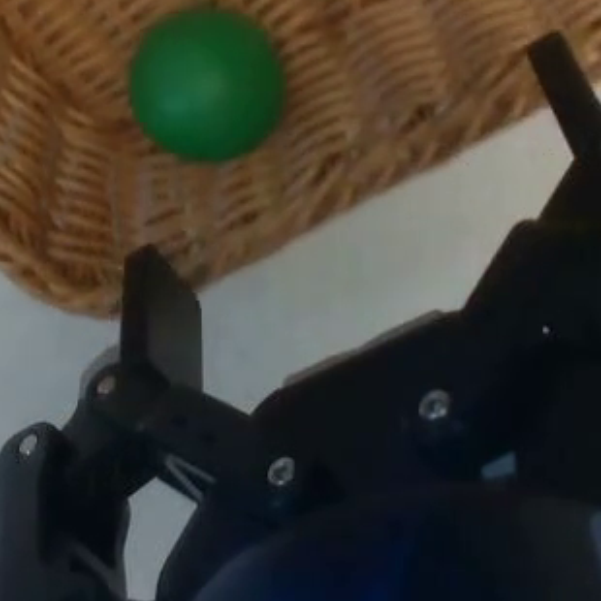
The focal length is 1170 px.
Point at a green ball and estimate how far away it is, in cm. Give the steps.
Pixel: (208, 86)
Opposite edges: (130, 85), (284, 85)
Size in pixels = 284 - 130 = 154 px
Actual size: about 4.2 cm
Depth = focal length * actual size / size in pixels = 1170 * 4.2 / 154 = 31.9 cm
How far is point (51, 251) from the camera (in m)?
0.343
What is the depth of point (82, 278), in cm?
34.7
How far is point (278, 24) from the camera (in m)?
0.335
